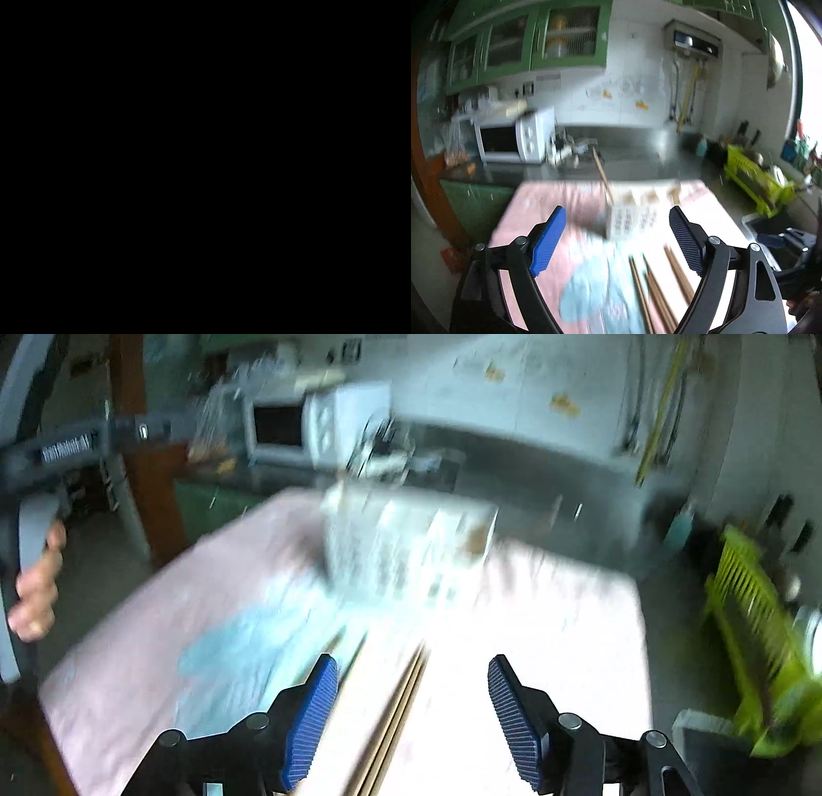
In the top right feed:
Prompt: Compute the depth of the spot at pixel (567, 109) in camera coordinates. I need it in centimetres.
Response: It's about 97.2 centimetres away.

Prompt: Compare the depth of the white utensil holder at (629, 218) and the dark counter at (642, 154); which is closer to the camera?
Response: The white utensil holder, by the look of it.

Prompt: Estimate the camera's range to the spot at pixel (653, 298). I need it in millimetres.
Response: Close to 242 millimetres.

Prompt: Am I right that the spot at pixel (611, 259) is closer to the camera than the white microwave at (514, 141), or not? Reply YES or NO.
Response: YES

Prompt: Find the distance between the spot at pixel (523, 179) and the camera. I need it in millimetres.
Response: It's about 613 millimetres away.

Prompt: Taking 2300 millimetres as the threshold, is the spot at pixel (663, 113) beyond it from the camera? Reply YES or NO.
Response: NO

